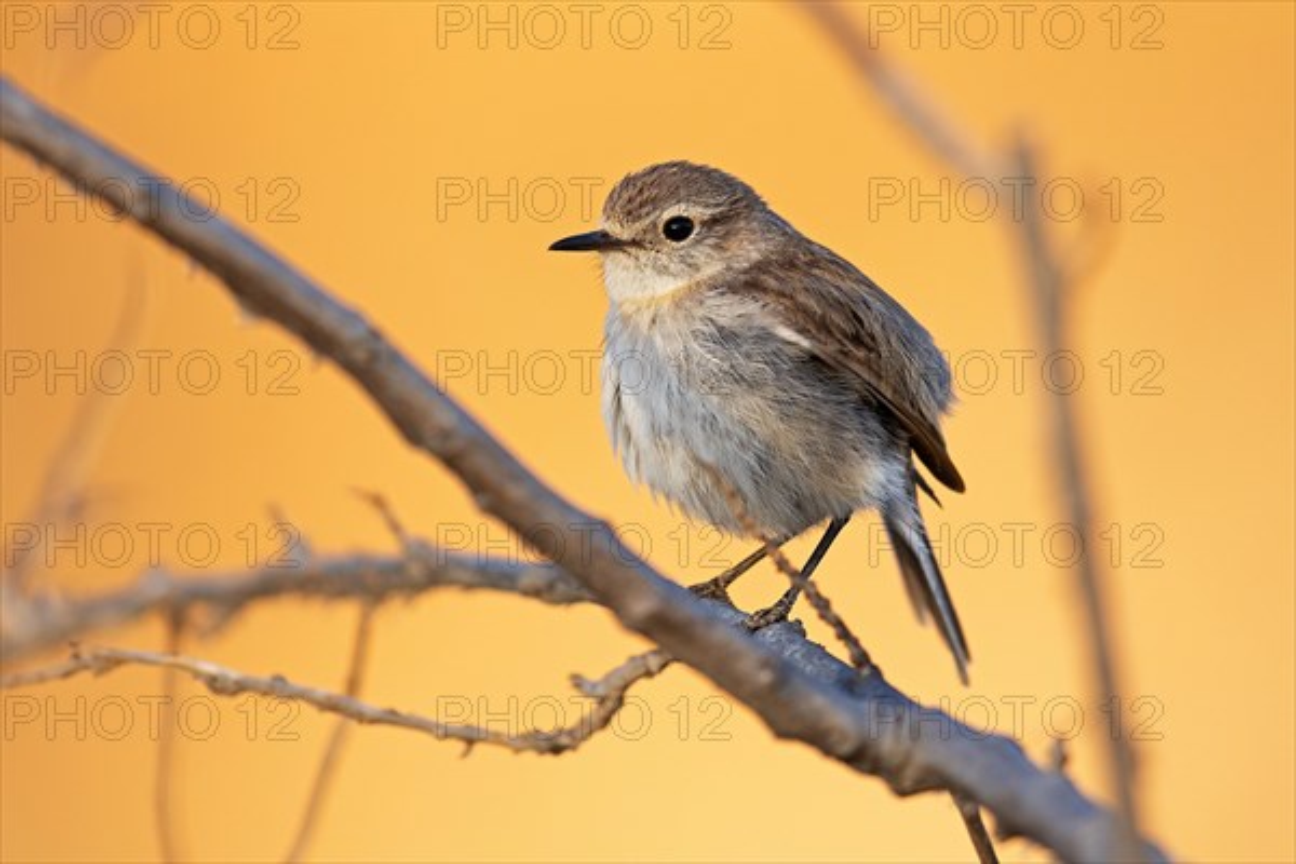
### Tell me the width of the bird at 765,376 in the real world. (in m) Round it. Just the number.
0.06

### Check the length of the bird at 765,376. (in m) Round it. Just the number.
0.11

